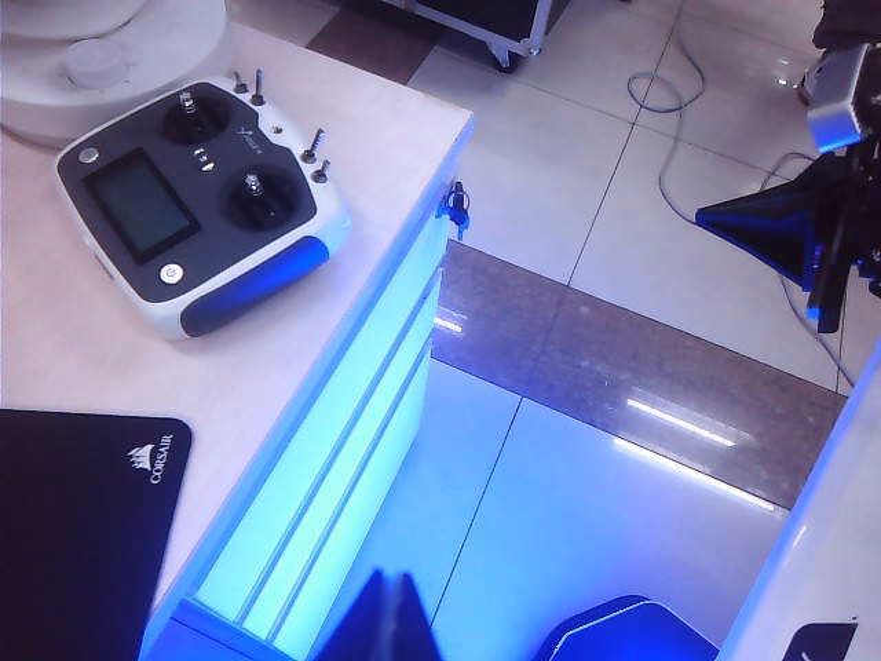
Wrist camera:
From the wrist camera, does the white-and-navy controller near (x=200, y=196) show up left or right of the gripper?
left
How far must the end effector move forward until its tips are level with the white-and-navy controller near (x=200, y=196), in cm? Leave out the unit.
32.8
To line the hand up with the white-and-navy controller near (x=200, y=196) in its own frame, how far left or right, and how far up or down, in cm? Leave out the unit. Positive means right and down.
(-15.6, 3.9)
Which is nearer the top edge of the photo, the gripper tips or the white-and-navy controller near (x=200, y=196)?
the white-and-navy controller near (x=200, y=196)
